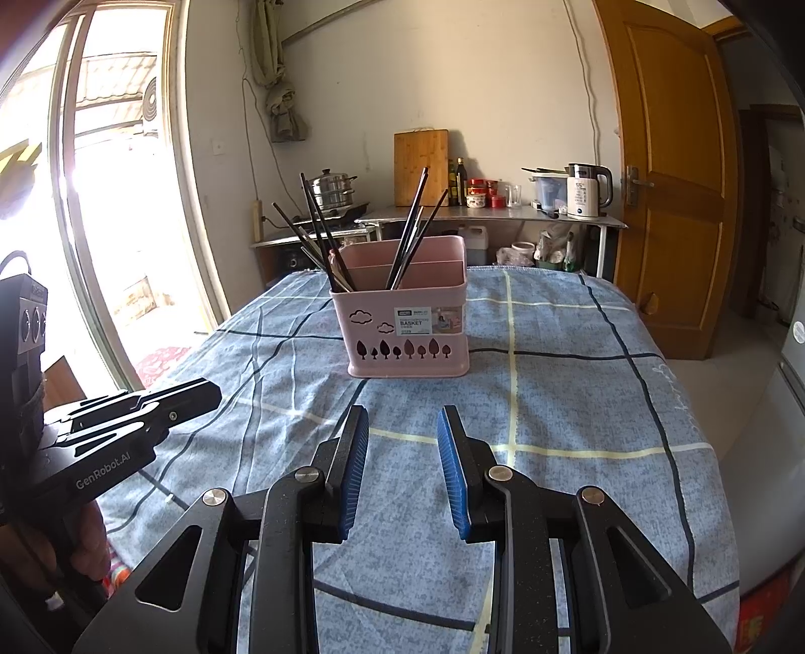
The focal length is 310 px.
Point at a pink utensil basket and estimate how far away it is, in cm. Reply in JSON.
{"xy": [409, 330], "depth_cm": 33.8}
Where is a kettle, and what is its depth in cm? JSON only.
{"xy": [585, 202], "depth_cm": 100.9}
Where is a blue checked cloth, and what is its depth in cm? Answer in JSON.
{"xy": [574, 398], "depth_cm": 28.4}
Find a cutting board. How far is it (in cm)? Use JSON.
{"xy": [423, 148], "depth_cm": 145.5}
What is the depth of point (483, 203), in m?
1.438
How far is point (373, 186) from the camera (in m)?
1.690
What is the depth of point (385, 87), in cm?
134.9
